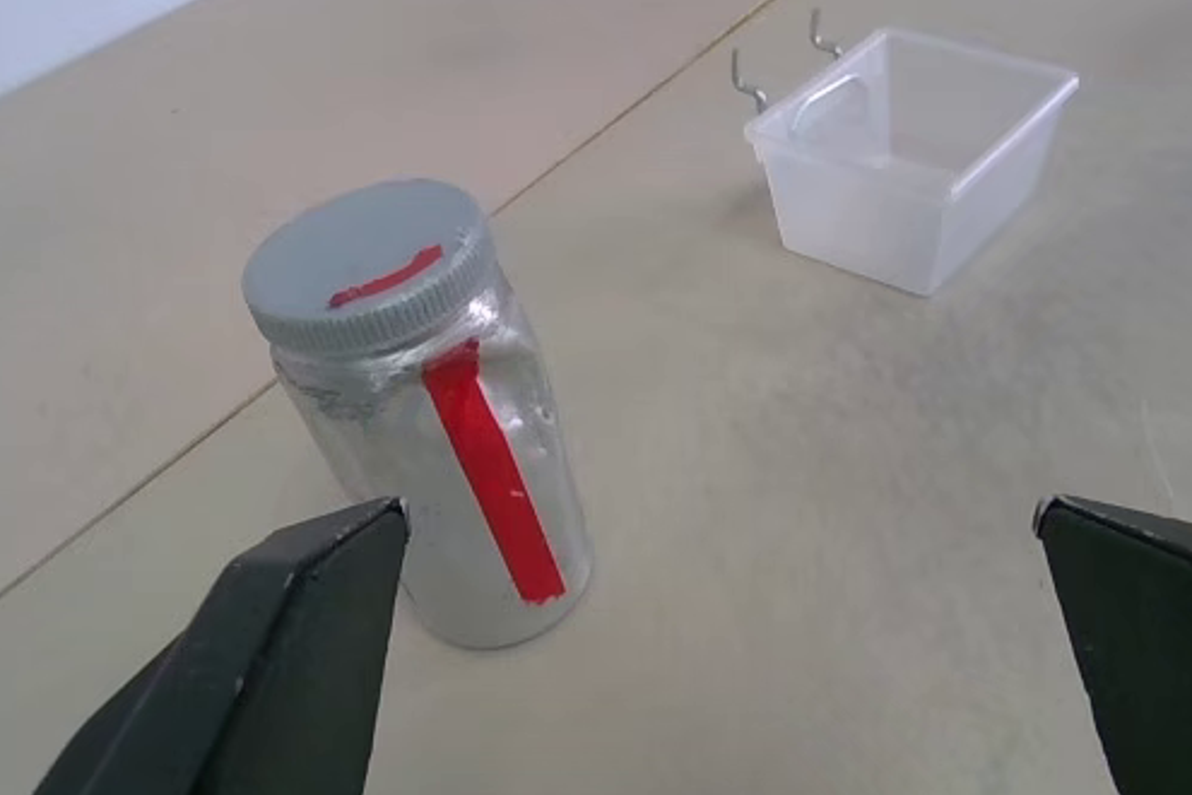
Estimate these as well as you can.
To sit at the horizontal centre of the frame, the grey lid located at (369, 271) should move right.
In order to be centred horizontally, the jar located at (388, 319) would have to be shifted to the right.
